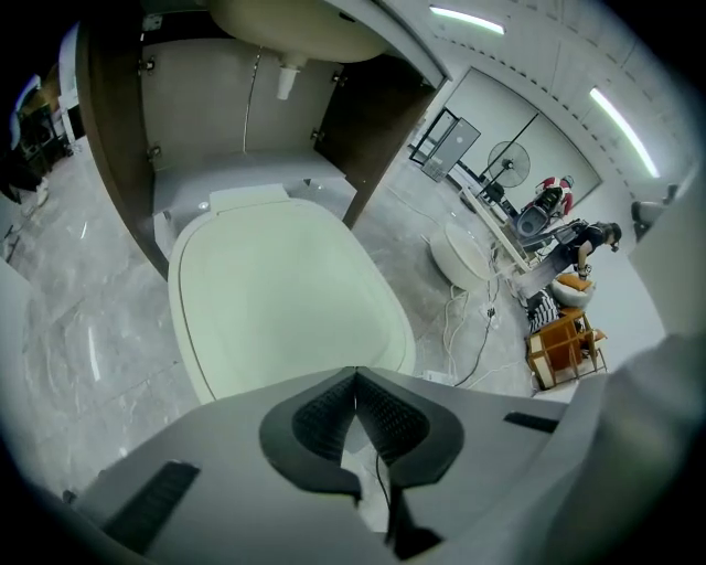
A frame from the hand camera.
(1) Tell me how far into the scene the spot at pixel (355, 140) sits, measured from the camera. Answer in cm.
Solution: approx. 56.5cm
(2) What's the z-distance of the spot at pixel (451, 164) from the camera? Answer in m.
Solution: approx. 2.025m
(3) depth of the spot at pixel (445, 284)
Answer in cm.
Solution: approx. 96.2cm
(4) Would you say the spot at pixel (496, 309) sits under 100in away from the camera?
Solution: yes
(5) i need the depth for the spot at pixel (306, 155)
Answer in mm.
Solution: approx. 653mm
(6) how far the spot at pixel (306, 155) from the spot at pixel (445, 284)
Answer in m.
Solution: approx. 1.049m
